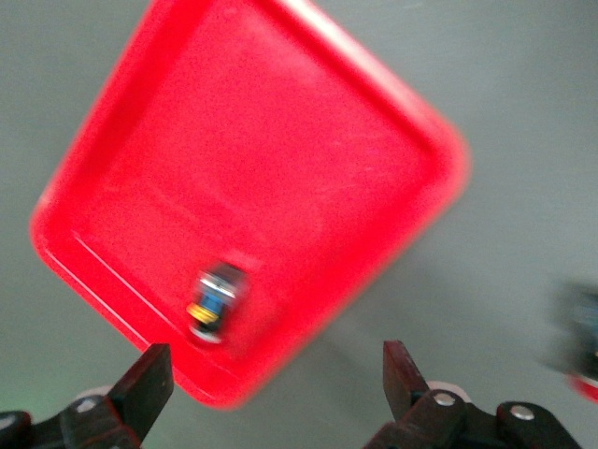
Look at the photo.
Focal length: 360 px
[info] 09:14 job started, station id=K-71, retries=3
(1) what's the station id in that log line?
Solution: the station id is K-71.
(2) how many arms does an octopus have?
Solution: an octopus has eight arms.
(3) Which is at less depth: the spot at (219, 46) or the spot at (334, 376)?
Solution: The spot at (219, 46).
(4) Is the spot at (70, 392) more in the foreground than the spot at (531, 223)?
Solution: Nope.
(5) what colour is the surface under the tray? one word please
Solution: grey
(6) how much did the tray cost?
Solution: i can't tell the tray's price from a photo.
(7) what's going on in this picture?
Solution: a blurry view past two dark gripper fingers shows a red tray with a small multicoloured object in it, on a grey surface, with another dark and red item at the right edge.
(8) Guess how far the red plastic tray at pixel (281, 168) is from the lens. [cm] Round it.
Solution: 31 cm.
